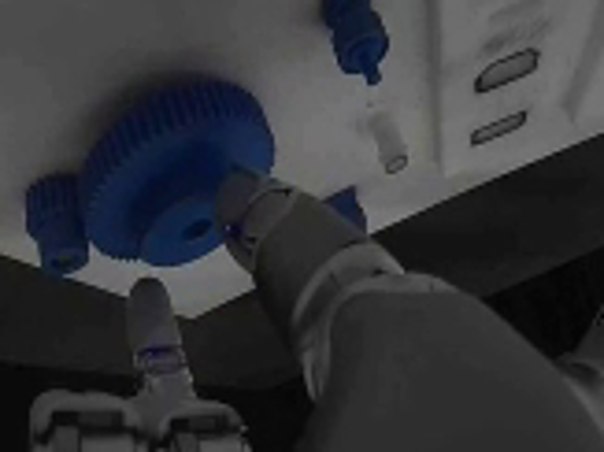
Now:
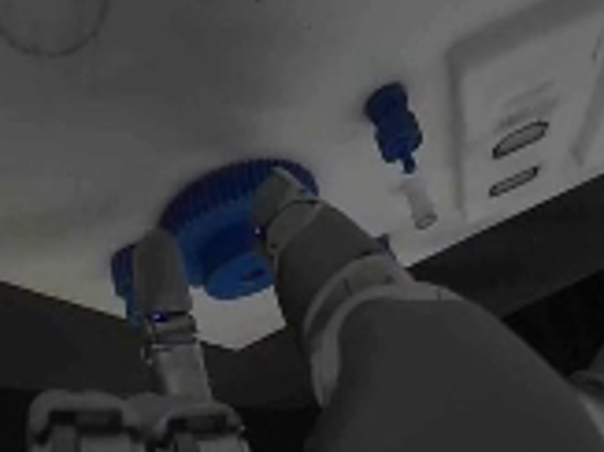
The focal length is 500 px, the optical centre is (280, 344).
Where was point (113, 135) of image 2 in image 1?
[5, 26]
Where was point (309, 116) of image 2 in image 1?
[250, 16]
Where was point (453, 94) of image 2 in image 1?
[429, 0]
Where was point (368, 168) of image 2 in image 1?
[326, 92]
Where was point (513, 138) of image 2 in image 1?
[498, 69]
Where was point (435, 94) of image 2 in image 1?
[406, 0]
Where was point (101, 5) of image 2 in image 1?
out of view
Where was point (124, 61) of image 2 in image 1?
out of view
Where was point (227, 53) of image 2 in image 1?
out of view
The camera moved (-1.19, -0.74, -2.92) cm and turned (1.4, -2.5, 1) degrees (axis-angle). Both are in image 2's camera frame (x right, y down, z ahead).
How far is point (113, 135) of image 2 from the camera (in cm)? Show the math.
Match in image 1: (5, 26)
Lens distortion: too large to triangulate
Estimated depth ≈ 12.2 cm
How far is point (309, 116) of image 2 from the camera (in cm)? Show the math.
Match in image 1: (250, 16)
Lens distortion: too large to triangulate
Estimated depth ≈ 14.3 cm
